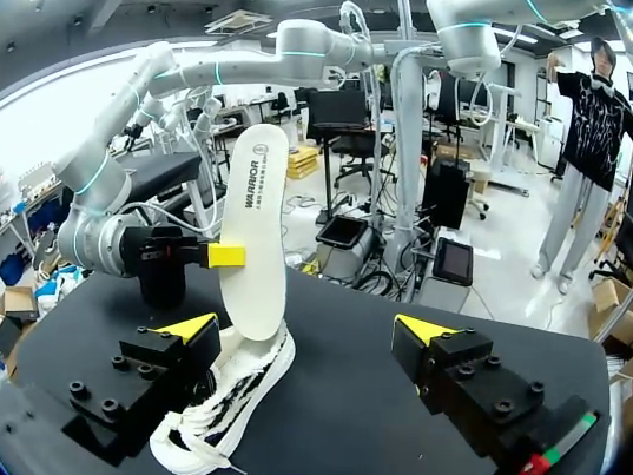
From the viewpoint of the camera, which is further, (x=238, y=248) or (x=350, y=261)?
(x=350, y=261)

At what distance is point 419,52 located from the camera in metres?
0.630

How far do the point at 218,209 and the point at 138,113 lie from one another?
3.197 feet

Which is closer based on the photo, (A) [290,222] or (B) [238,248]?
(B) [238,248]

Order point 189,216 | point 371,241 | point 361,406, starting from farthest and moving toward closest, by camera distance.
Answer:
point 189,216
point 371,241
point 361,406

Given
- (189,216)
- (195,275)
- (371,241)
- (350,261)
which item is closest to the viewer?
(195,275)

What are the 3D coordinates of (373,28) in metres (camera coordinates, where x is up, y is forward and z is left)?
(4.448, 3.844, -1.269)

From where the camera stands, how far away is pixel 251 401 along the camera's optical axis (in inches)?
9.75

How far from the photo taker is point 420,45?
0.626 metres

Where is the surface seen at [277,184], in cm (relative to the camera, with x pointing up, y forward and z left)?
(5.5, 25.4, 4.0)

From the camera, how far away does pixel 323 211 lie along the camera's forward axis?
213.1 centimetres

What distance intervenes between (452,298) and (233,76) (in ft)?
3.805

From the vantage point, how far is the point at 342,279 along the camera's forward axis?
1.297 metres

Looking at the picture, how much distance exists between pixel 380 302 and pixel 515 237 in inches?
81.75

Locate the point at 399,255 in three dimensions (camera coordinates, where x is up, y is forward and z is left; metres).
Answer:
(-0.092, 1.227, -0.422)

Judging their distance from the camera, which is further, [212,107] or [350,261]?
[212,107]

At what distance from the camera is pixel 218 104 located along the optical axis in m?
1.522

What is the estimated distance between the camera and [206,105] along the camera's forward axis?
4.772 feet

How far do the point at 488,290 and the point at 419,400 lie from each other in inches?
56.12

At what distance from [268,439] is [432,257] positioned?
3.520 ft

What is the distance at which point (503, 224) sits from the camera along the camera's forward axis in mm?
1841

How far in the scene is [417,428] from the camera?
213 millimetres

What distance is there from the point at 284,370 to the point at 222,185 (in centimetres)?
196.5
